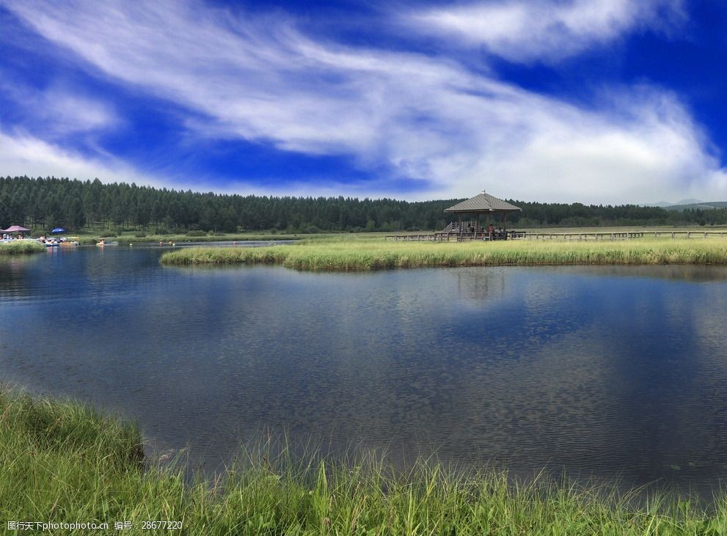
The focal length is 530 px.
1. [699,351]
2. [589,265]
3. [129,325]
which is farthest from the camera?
[589,265]

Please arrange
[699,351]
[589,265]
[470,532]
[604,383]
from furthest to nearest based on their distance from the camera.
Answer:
1. [589,265]
2. [699,351]
3. [604,383]
4. [470,532]

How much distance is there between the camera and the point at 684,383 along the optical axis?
34.6ft

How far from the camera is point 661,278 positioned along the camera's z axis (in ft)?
93.2

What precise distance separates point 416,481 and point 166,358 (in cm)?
885

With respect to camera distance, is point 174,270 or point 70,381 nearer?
point 70,381

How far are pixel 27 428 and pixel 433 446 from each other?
5.59 meters

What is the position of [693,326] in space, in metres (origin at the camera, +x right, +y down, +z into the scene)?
(9.85, 1.75, 15.95)

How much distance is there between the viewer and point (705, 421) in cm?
859

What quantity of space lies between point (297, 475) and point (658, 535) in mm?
3788

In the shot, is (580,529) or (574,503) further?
(574,503)

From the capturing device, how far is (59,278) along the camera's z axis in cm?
3288

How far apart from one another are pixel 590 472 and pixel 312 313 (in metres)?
13.4

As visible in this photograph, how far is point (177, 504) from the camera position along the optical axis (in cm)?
470

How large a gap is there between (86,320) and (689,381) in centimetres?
1804

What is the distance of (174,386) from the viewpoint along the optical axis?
10.8m

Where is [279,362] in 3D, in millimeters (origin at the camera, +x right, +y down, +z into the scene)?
(-1976, 2236, 12633)

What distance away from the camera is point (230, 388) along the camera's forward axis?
10617mm

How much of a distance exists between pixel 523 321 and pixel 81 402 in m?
12.9

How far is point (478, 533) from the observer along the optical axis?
4.38 metres

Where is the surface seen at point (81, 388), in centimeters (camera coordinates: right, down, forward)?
(-569, 243, 1080)

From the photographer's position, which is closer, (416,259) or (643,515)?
(643,515)

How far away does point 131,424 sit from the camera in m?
7.96
